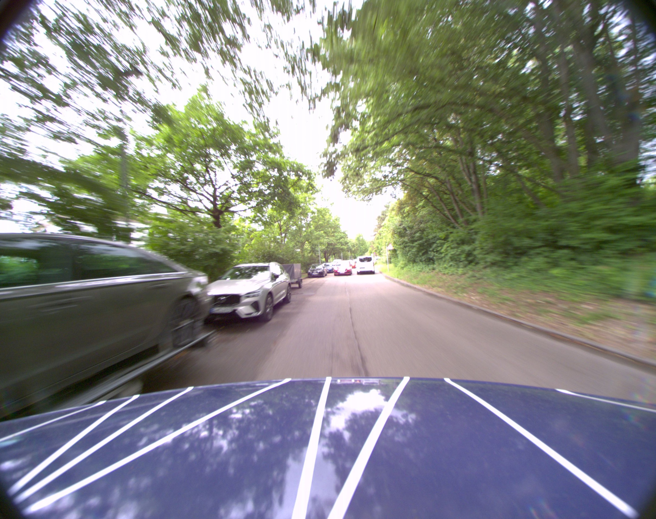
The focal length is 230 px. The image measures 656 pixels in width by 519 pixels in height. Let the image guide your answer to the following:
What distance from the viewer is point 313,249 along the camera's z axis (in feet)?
152

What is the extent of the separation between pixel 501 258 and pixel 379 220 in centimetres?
5381

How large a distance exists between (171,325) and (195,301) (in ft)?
1.97

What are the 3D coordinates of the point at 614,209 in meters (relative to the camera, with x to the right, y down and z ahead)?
(6.71, -1.24, 5.41)

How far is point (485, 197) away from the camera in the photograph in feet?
42.3

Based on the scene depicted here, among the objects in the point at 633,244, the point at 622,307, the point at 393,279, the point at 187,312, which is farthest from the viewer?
the point at 393,279

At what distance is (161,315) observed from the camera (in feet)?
8.92

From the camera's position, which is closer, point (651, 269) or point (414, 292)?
point (651, 269)

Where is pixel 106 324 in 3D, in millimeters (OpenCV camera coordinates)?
(-2008, 565, 2081)

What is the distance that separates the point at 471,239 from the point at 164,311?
14623 mm

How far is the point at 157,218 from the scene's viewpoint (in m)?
7.76

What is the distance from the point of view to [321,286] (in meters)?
15.7

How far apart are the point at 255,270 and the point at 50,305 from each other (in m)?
5.77

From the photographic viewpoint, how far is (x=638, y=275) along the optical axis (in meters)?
4.95

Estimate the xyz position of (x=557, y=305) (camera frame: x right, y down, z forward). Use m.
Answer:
(5.46, 1.04, 5.51)

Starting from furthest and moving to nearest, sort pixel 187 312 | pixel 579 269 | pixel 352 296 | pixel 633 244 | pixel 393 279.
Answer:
pixel 393 279, pixel 352 296, pixel 579 269, pixel 633 244, pixel 187 312

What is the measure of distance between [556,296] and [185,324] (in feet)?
26.7

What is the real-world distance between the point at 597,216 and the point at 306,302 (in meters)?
8.94

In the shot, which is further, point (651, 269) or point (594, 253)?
point (594, 253)

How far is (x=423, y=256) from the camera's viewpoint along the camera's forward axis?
17.1 metres

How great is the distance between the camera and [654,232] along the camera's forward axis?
4811 millimetres

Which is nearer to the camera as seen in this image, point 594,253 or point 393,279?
point 594,253

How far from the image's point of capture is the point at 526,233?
7.64 meters
